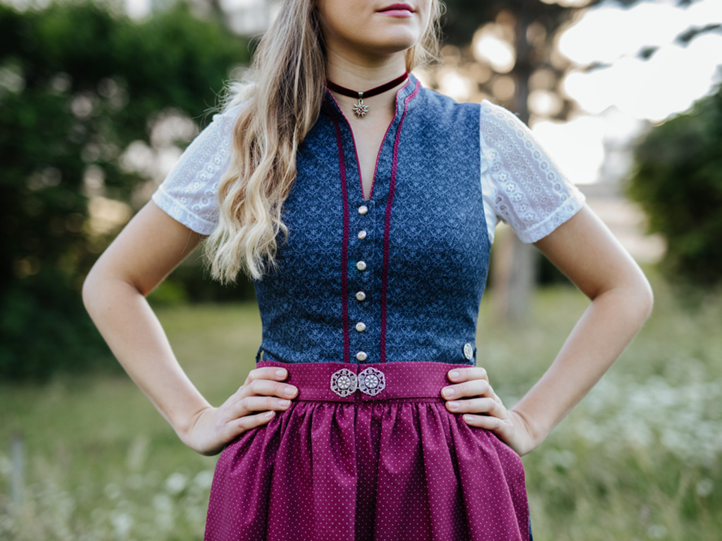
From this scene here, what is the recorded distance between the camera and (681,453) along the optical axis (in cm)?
342

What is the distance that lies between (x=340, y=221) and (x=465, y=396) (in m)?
0.45

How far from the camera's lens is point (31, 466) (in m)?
4.17

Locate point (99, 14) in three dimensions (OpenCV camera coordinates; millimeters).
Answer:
(-2827, -2766, 6761)

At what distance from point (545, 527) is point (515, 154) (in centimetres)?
214

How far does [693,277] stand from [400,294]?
8.86 m

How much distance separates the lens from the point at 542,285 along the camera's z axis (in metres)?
16.1

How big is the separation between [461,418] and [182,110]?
686 centimetres

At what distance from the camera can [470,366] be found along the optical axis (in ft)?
4.57

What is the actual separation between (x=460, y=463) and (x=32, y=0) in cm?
725

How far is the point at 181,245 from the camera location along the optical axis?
1518 millimetres

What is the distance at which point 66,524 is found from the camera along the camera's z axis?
298cm

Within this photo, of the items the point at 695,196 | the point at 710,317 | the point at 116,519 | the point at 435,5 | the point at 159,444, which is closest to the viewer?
the point at 435,5

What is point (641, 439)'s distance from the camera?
3.55 meters

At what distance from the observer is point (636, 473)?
130 inches

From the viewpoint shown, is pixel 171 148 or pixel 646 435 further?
pixel 171 148

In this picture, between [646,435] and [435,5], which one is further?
[646,435]

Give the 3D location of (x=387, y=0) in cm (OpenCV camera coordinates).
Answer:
(6, -57, 131)

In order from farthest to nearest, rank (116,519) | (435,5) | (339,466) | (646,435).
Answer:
(646,435) > (116,519) > (435,5) > (339,466)

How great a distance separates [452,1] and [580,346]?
709cm

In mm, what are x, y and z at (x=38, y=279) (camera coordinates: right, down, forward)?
(-3422, 91, 6662)

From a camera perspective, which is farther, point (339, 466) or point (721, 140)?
point (721, 140)

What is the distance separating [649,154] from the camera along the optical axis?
8.66 metres
